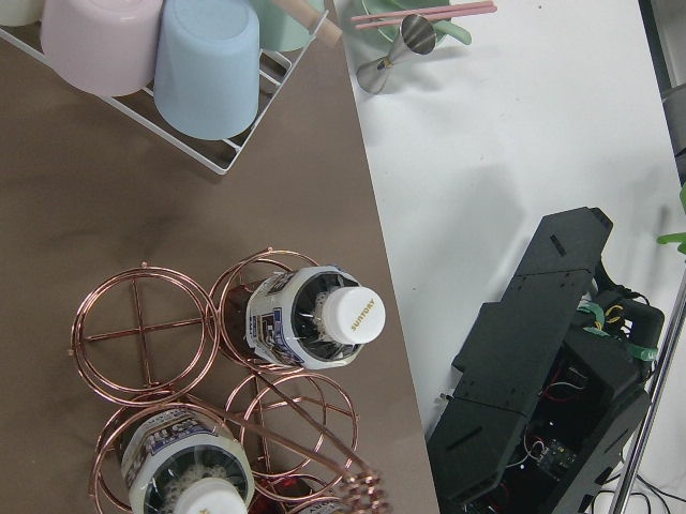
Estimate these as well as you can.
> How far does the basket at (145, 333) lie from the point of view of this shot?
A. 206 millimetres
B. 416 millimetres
B
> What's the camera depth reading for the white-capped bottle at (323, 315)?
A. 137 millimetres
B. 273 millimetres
B
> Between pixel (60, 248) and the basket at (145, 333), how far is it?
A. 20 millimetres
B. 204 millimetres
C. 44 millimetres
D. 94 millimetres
D
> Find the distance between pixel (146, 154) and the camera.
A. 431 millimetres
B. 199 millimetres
A
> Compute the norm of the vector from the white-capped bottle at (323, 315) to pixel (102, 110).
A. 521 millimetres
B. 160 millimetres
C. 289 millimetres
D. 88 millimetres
C
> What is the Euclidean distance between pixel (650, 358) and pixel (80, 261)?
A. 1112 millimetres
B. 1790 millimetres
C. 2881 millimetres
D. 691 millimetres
D
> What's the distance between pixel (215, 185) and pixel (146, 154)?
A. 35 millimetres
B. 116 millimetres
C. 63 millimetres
C
